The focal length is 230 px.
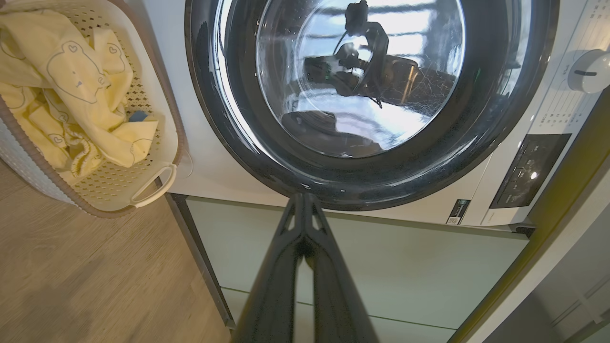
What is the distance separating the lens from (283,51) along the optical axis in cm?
39.2

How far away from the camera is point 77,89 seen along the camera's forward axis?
29.7cm

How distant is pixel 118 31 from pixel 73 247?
0.407 metres

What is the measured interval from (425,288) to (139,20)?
87.9cm

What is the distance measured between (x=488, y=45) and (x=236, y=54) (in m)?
0.367

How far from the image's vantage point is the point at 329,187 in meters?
0.456

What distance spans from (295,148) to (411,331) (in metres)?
0.740

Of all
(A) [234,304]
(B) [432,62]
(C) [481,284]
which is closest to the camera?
(B) [432,62]

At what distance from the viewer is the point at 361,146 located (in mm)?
430

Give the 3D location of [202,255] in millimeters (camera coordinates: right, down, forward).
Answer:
(-341, 244, 744)

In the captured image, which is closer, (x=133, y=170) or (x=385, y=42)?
(x=385, y=42)

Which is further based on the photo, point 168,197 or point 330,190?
point 168,197

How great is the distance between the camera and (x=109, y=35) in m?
0.335

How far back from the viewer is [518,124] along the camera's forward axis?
377mm

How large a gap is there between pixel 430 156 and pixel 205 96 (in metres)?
0.396

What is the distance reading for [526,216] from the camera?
487mm

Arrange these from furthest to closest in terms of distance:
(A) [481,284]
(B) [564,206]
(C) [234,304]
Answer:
(C) [234,304]
(A) [481,284]
(B) [564,206]

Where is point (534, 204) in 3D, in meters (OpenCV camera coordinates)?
(0.473, 0.051, 0.464)

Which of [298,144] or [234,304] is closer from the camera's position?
[298,144]

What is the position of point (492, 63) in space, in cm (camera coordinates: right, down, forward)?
(25.1, -15.9, 30.6)

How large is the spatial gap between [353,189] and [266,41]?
0.304 meters

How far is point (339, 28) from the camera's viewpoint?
0.365 m

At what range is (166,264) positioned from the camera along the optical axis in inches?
26.97
